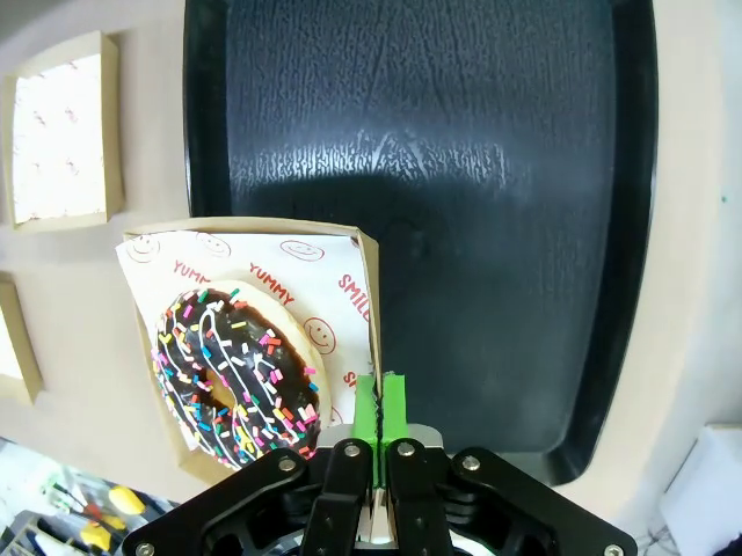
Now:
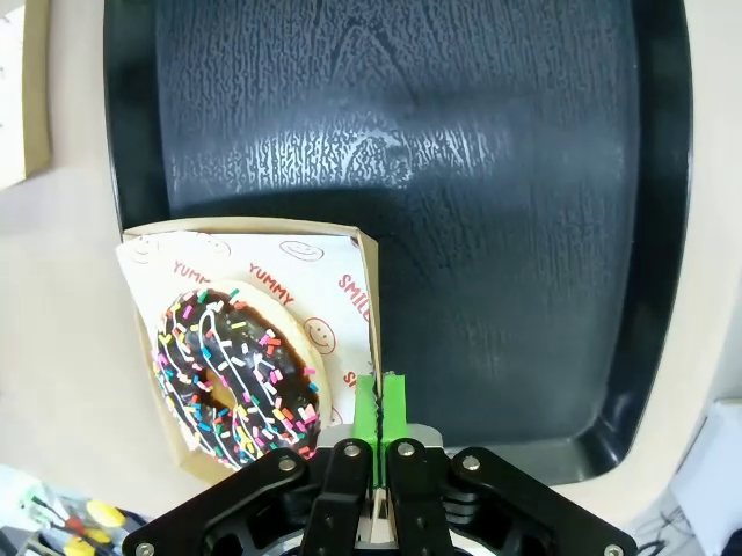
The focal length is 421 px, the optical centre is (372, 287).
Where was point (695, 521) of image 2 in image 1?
[679, 541]
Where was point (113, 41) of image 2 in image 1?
[192, 118]
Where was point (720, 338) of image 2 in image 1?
[674, 378]
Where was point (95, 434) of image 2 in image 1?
[144, 430]
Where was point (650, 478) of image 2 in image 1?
[614, 489]
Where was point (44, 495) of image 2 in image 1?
[65, 482]
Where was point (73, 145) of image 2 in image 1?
[147, 192]
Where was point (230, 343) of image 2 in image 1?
moved
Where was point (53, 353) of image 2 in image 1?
[113, 360]
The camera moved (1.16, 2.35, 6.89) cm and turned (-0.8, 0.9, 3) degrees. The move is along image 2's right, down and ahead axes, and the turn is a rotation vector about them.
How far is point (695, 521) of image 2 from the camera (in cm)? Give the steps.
Same point in image 1: (679, 541)
Lens distortion: too large to triangulate
Estimated depth ≈ 113.2 cm
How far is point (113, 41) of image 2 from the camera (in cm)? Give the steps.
Same point in image 1: (192, 118)
Lens distortion: too large to triangulate
Estimated depth ≈ 15.8 cm
